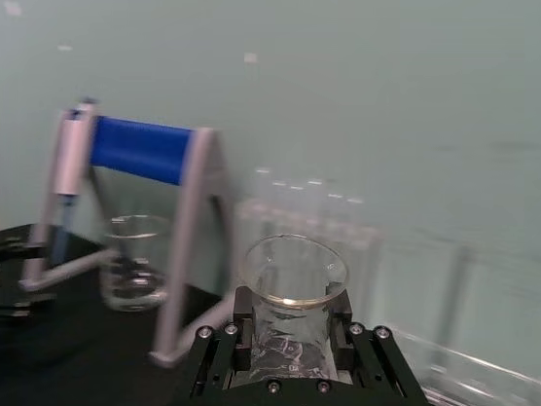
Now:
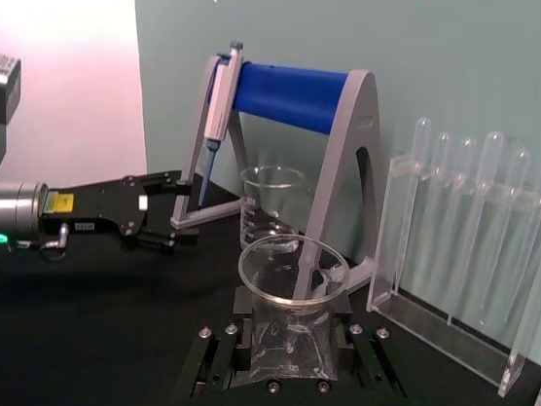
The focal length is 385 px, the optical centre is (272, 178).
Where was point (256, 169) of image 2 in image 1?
[116, 221]
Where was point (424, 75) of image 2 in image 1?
[263, 129]
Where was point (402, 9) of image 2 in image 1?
[240, 73]
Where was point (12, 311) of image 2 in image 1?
out of view
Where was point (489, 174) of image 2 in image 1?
[314, 212]
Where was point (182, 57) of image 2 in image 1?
[28, 105]
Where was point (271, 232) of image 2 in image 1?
[140, 280]
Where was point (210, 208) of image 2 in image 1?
[69, 264]
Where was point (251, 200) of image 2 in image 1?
[112, 253]
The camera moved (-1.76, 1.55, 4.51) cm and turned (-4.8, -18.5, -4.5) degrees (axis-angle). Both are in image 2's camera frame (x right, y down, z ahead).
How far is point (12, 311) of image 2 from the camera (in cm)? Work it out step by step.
Match in image 1: out of view, so can't triangulate
Depth ~ 41.9 cm
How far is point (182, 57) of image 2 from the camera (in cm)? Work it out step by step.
Match in image 1: (28, 105)
Lens distortion: small
With the camera's turn undone = (28, 105) rotated by (4.8, 18.5, 4.5) degrees = (181, 70)
Disparity in y = 70 - 57 = 13 px
Pixels from centre = 70 - 178 = -108 px
Depth = (focal length * move down - pixels from centre * move ahead) / disparity = (385 * 1.55 - (-108) * 4.51) / 13 = (596.75 - (-487.08)) / 13 = 1083.83 / 13 = 83.4 cm
